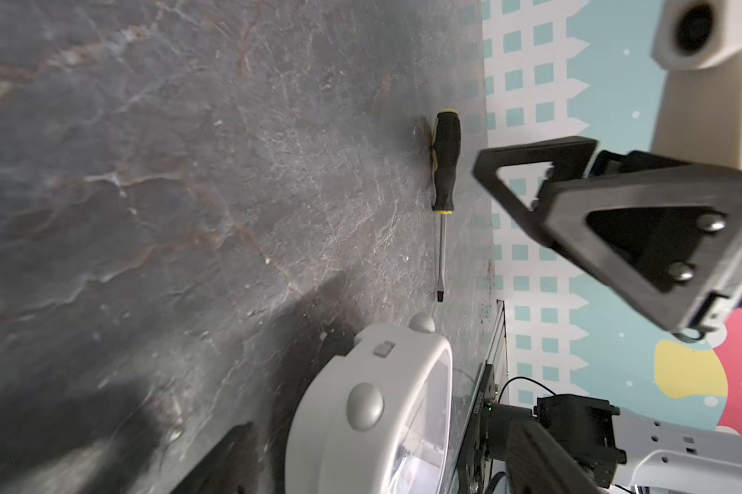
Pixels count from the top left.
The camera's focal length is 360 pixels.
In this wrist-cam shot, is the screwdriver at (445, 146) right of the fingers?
Yes
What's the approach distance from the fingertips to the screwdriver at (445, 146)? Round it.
About 9 in
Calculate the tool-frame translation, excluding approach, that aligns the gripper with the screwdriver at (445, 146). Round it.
Right by 2 in and up by 1 in
